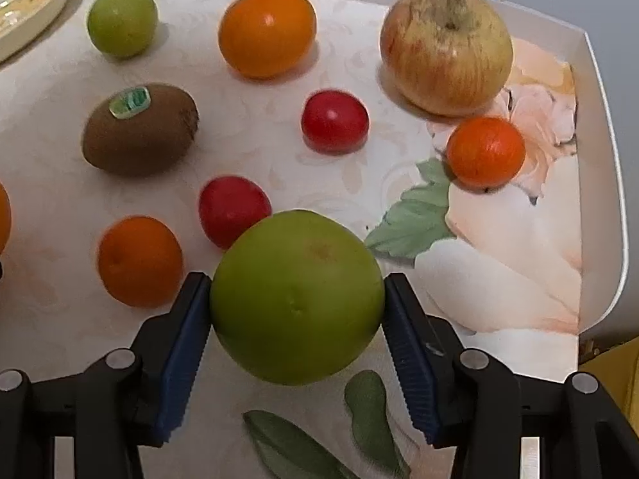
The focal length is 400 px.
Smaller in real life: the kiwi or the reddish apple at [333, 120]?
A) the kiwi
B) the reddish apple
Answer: B)
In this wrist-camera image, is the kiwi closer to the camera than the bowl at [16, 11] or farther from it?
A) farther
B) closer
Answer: B)
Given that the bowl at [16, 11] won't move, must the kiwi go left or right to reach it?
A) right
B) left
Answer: B)
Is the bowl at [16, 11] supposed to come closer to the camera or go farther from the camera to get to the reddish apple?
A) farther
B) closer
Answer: B)
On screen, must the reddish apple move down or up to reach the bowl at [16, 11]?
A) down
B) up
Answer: B)
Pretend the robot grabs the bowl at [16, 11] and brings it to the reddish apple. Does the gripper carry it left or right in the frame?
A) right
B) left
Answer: A)
